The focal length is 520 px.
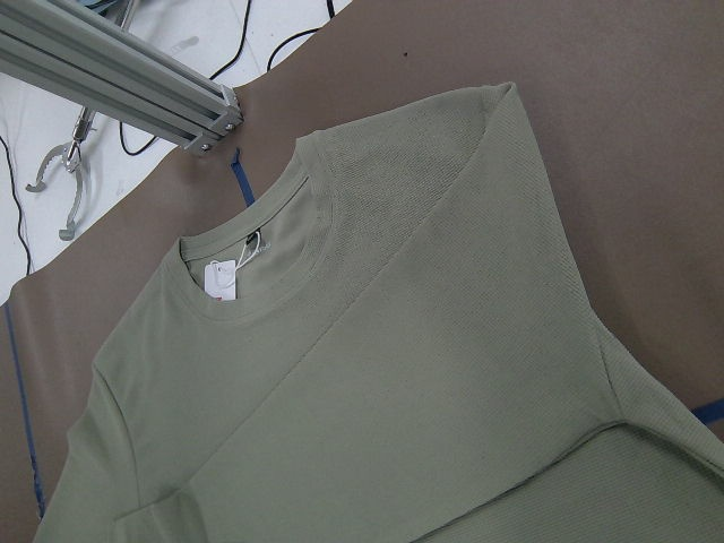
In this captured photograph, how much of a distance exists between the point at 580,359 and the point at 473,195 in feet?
0.438

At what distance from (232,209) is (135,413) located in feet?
0.750

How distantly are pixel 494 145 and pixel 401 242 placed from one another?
9.8 centimetres

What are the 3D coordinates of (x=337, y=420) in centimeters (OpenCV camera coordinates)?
(-2.0, 11.8, 40.8)

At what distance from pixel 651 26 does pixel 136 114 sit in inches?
15.32

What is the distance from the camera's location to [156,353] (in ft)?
1.706

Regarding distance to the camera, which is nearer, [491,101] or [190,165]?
[491,101]

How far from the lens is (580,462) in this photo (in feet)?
1.056

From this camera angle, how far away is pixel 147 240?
548 mm

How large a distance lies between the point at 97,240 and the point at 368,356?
371 mm

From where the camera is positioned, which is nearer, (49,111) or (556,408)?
(556,408)

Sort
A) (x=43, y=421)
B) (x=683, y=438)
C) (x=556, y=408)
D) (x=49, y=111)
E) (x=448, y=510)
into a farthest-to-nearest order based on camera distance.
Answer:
(x=49, y=111) → (x=43, y=421) → (x=448, y=510) → (x=556, y=408) → (x=683, y=438)

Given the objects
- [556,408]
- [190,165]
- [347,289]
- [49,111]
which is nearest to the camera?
[556,408]

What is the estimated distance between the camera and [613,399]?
12.14 inches

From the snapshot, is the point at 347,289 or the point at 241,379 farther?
the point at 241,379

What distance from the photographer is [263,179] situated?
481 mm

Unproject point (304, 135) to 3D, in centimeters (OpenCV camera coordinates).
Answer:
(-5.2, -11.9, 46.3)

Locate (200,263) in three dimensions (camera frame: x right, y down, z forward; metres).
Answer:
(-0.158, -0.007, 0.507)

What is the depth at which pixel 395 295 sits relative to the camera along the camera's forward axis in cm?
39.8

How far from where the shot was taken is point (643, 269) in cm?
32.2

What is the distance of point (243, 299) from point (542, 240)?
264mm

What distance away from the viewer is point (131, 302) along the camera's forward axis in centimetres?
55.0

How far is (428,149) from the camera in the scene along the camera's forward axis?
402 mm
